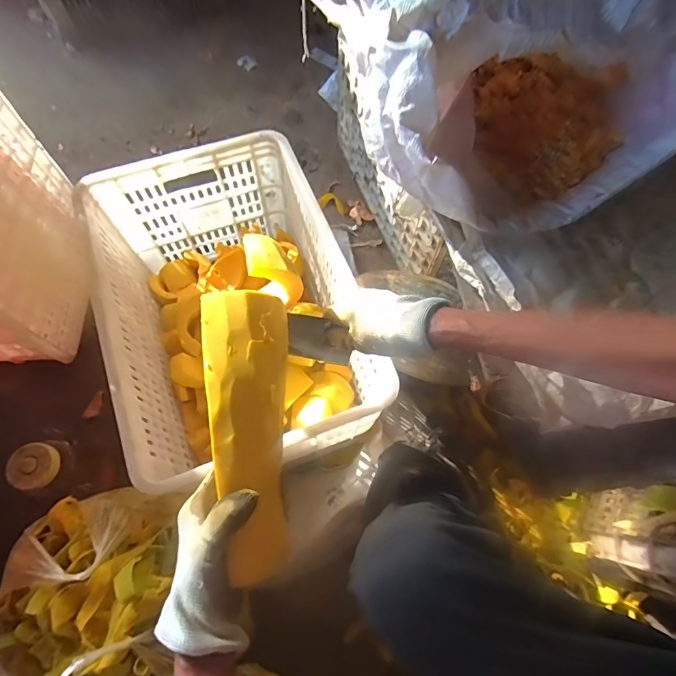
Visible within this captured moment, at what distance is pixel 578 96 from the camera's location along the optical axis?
0.552m

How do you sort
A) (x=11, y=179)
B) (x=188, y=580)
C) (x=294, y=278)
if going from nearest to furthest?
(x=188, y=580)
(x=294, y=278)
(x=11, y=179)

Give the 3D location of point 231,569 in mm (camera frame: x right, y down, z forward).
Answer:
(-84, 183, 330)

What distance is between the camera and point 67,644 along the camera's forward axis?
48.3cm

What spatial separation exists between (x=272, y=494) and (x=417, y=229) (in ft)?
1.817

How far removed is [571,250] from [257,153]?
511mm

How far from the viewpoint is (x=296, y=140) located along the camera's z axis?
106.1 cm

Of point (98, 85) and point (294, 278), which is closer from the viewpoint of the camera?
point (294, 278)

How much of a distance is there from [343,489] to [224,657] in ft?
1.362

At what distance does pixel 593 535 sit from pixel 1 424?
107.7 centimetres

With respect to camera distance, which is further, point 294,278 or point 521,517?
point 521,517

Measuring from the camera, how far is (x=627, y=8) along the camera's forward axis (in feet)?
1.424

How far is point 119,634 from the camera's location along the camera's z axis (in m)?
0.467

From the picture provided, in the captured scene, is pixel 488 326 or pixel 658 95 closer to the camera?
pixel 488 326

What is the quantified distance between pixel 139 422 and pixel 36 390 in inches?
15.68

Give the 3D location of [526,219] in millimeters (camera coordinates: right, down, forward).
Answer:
(231, -145, 511)

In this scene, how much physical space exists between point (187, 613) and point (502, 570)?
24.1cm

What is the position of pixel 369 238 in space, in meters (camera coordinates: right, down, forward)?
(0.072, -0.226, 0.948)

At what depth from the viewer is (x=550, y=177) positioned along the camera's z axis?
547 millimetres

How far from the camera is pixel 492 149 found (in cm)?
58.8

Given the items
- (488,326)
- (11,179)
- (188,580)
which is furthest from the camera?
(11,179)

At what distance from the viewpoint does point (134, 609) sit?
0.466 m

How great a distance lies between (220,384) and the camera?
333 millimetres
